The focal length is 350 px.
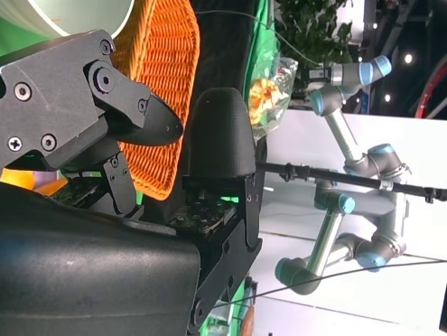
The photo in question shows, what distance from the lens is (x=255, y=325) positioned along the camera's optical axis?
176.8 centimetres

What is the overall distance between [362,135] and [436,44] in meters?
3.837

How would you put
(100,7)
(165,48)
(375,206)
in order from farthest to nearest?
1. (375,206)
2. (165,48)
3. (100,7)

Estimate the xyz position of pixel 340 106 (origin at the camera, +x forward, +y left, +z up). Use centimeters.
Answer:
(157.9, -51.4, 27.5)

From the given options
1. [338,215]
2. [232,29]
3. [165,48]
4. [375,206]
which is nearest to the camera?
[165,48]

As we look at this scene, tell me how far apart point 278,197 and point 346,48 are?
3040 mm

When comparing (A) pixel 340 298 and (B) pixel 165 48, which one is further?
(A) pixel 340 298

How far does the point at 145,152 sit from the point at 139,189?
109mm

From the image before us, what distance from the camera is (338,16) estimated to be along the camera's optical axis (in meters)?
4.179

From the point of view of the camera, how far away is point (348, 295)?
178.2 cm

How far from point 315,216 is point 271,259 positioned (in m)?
0.317

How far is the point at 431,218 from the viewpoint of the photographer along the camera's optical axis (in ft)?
5.735

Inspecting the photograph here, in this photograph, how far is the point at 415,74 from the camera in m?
5.047

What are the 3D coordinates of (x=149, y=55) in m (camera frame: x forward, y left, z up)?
(0.554, 0.119, 0.180)

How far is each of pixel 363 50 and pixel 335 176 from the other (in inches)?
199.31

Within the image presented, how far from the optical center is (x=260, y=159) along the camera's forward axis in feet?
4.408

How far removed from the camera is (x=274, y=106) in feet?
3.601

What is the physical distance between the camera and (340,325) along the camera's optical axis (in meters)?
1.750

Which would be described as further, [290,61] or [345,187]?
[345,187]

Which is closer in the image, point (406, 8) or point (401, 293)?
point (401, 293)

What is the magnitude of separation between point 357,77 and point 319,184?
47.7 centimetres

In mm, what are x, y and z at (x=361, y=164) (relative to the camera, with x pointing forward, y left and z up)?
(1629, -627, 15)

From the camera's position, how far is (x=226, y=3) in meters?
1.077
